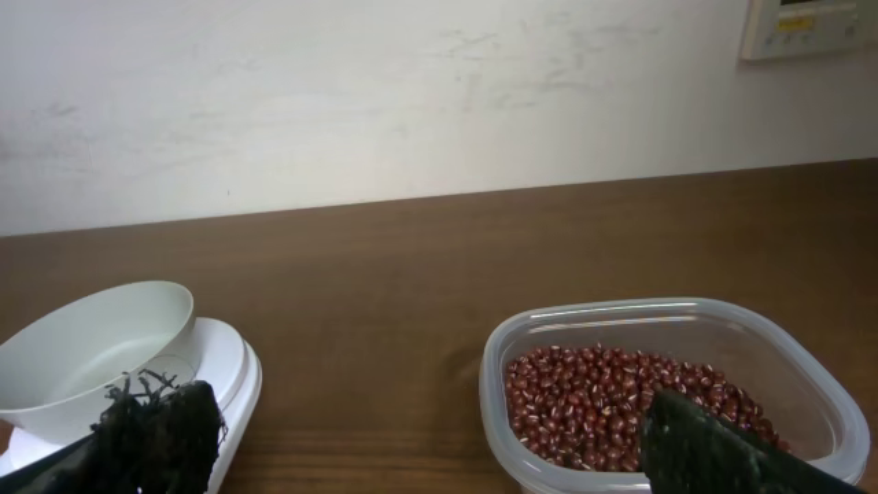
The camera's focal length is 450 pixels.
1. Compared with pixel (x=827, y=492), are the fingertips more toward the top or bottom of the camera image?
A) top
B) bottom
A) top
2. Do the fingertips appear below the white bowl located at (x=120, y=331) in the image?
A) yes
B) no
A) yes
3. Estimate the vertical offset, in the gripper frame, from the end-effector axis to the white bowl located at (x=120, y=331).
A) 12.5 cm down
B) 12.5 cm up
A) 12.5 cm down
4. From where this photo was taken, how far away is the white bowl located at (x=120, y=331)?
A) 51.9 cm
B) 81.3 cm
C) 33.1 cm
C) 33.1 cm
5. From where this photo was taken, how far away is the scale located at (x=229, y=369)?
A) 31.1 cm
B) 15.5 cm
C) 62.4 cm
A) 31.1 cm
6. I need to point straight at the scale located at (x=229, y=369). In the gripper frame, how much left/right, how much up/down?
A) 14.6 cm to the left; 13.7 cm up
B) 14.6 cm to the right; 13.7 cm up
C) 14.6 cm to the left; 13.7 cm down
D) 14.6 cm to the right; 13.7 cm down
C) 14.6 cm to the left; 13.7 cm down
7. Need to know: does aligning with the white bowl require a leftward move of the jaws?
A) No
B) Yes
B) Yes
